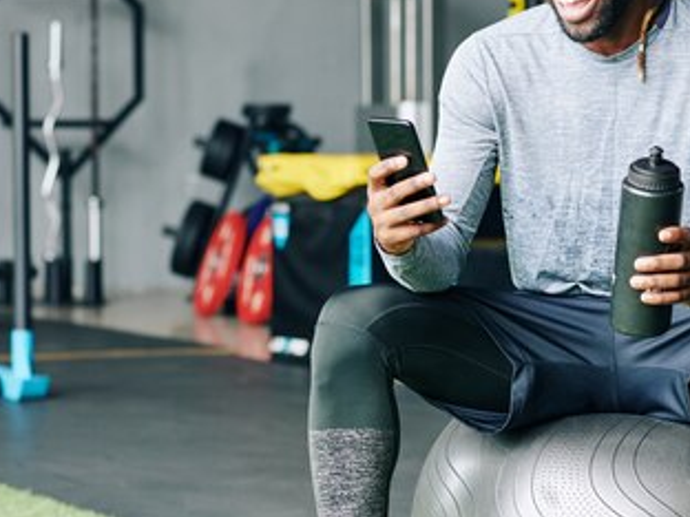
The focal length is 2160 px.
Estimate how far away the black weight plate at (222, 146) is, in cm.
866.4
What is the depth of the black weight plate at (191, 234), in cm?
869.5
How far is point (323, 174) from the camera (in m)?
6.758
